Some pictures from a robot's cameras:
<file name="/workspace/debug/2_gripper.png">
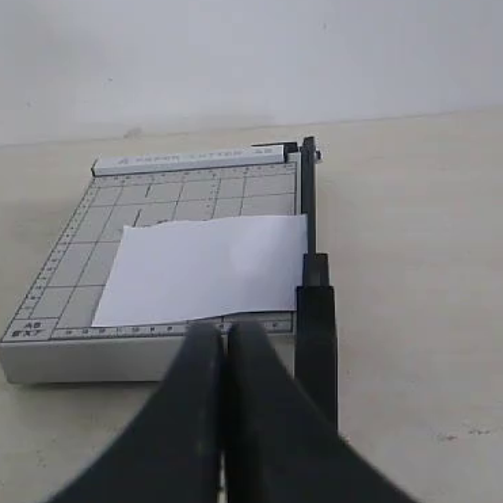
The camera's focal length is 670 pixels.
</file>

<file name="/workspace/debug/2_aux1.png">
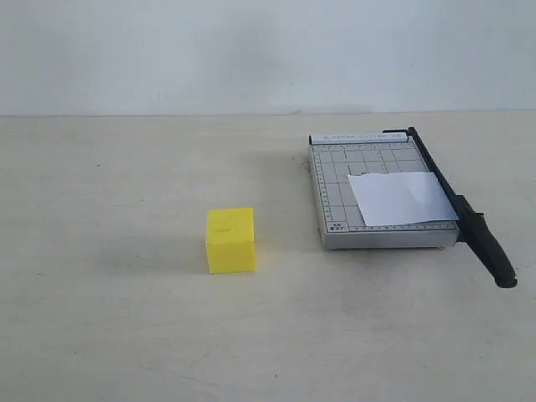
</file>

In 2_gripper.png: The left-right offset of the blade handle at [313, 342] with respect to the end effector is 0.043 meters right.
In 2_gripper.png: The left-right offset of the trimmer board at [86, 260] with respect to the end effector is 0.091 meters left.
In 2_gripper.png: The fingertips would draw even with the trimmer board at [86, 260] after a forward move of 0.312 meters.
